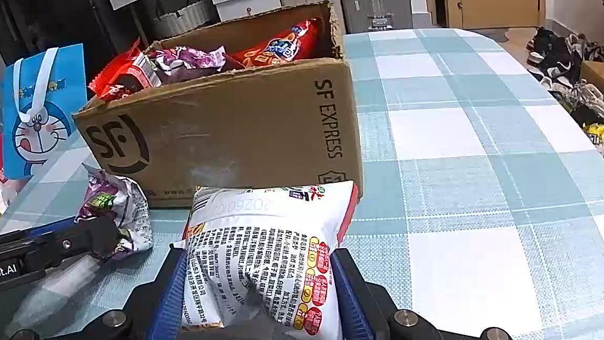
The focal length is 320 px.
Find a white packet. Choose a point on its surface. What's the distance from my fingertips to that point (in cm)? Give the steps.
Where the fingertips would meet: at (261, 267), depth: about 12.9 cm
White packet: at (259, 248), depth: about 10.4 cm
Forward = object depth - fingertip depth = 10.4 - 12.9 = -2.5 cm
Right of the fingertips: about -0.1 cm
Down from the fingertips: about -1.4 cm
Total distance = sqrt(forward^2 + right^2 + down^2) = sqrt((-2.5)^2 + (-0.1)^2 + (-1.4)^2) = 2.9 cm
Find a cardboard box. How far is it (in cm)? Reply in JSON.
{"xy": [265, 127], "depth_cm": 20.4}
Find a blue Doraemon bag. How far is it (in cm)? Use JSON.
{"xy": [42, 88], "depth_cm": 54.1}
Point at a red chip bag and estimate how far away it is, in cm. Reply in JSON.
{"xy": [297, 44], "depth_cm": 28.1}
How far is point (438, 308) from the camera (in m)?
0.156
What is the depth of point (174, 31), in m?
1.843
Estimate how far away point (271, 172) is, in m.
0.231
